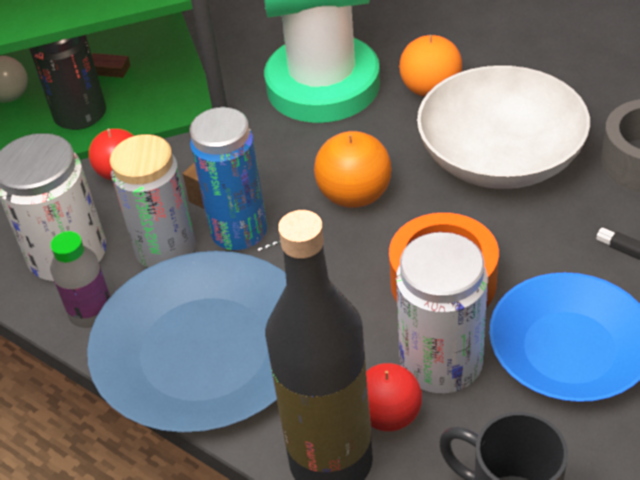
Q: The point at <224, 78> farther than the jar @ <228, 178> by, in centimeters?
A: Roughly 29.2 cm.
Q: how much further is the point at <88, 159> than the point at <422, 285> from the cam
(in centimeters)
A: Roughly 36.6 cm.
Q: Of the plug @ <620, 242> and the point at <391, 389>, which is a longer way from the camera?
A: The plug @ <620, 242>.
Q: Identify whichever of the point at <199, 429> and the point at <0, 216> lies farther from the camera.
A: The point at <0, 216>.
